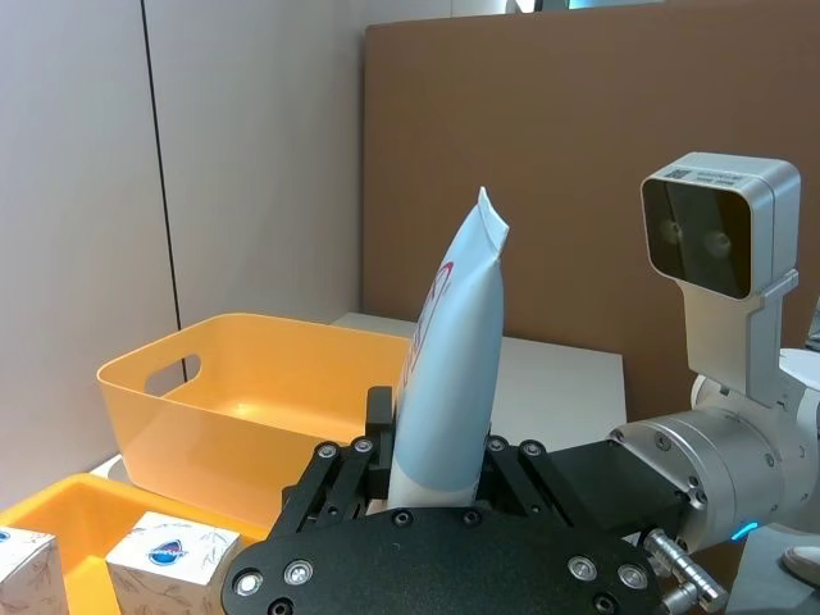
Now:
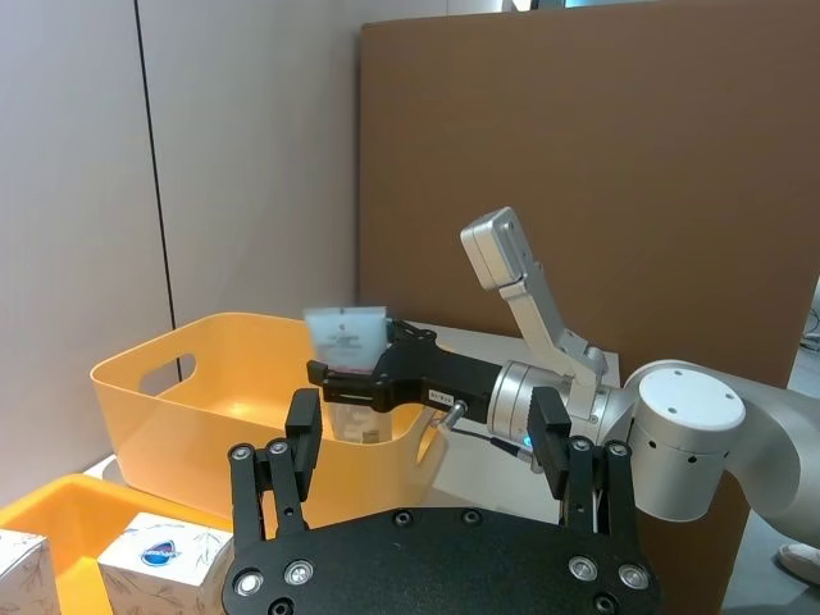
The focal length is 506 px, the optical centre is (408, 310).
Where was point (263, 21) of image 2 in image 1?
[268, 22]
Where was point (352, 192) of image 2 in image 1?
[357, 193]
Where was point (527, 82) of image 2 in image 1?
[531, 83]
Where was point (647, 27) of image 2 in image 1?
[652, 28]
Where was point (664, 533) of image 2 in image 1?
hidden
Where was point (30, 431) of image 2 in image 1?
[36, 430]
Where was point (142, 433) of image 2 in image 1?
[148, 433]
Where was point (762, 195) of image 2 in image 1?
hidden
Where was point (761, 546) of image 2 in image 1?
[766, 549]
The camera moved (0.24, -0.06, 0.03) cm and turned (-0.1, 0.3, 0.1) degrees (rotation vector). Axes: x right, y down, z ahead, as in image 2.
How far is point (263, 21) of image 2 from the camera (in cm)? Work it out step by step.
Same point in image 1: (268, 22)
Lens distortion: small
With the camera's turn undone = (268, 22) rotated by (0.1, -0.3, -0.1) degrees = (264, 21)
Parallax in x = 264 - 263 = 1 px, too small to triangulate
Estimated depth ≈ 63.6 cm
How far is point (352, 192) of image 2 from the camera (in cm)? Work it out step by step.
Same point in image 1: (357, 193)
Lens distortion: small
With the camera's turn undone = (357, 193) rotated by (0.1, -0.3, -0.1) degrees = (354, 192)
Parallax in x = 354 - 352 = 2 px, too small to triangulate
Estimated depth ≈ 93.6 cm
